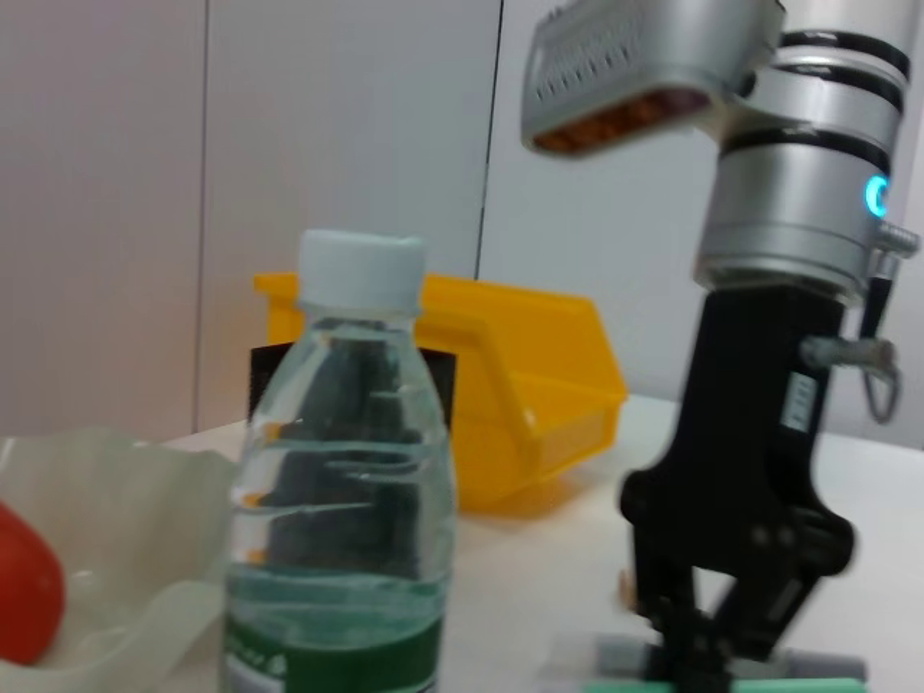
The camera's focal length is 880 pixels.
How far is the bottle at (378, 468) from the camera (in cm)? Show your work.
Real size ~ 5.3 cm
Opposite edges: (243, 459), (452, 473)
Apparent size = sqrt((452 - 243)**2 + (473 - 459)**2) = 209 px
Distance = focal length * real size / apparent size = 880 * 5.3 / 209 = 22.3 cm
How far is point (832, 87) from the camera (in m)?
0.298
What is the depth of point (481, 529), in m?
0.510
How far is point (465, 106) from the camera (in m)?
0.875
